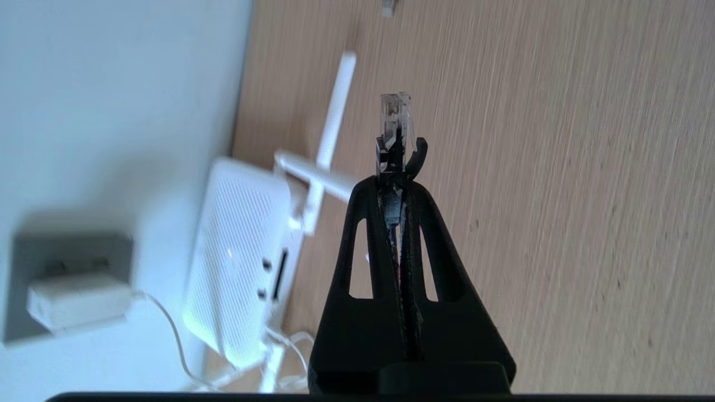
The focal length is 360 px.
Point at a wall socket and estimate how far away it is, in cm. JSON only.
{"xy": [33, 257], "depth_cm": 29.7}
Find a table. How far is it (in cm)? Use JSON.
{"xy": [559, 196], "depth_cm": 26.2}
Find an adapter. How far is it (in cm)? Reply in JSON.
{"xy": [75, 304], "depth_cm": 29.4}
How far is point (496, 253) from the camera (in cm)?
28.4
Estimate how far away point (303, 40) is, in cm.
38.8
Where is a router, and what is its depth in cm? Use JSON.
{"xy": [238, 280], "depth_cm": 37.8}
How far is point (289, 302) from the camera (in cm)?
38.8
